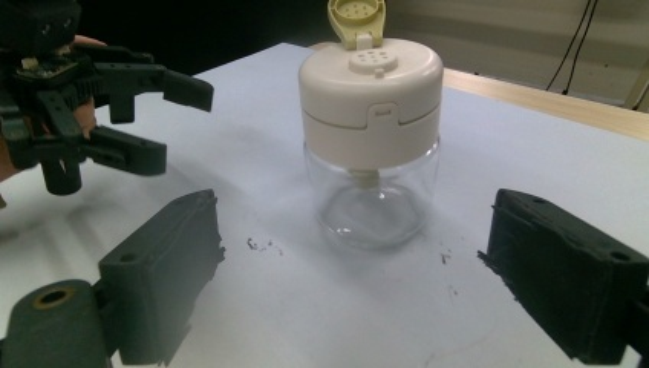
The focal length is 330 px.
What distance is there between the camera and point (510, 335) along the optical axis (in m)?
0.170

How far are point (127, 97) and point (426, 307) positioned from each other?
0.261 metres

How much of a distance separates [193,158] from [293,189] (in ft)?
0.390

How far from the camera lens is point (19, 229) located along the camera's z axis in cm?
27.0

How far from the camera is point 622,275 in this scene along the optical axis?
0.060 meters

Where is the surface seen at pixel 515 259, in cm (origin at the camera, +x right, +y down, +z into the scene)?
(4.8, 1.9, 8.3)

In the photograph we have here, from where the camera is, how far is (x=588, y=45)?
44.86 inches

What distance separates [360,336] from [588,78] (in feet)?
4.784

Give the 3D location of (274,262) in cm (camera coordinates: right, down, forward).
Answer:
(-3.2, 5.2, 22.0)

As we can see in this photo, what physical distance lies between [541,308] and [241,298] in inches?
6.52

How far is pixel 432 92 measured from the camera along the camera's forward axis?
16.4 centimetres

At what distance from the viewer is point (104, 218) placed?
0.271 m

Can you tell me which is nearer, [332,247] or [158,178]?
[332,247]

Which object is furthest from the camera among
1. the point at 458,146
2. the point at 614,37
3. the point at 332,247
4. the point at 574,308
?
the point at 614,37

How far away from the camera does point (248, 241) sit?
237 millimetres

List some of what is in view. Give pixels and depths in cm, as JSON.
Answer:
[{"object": "jar", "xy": [371, 138], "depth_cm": 16.5}]

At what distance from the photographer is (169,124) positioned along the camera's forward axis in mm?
391

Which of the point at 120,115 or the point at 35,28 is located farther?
the point at 120,115
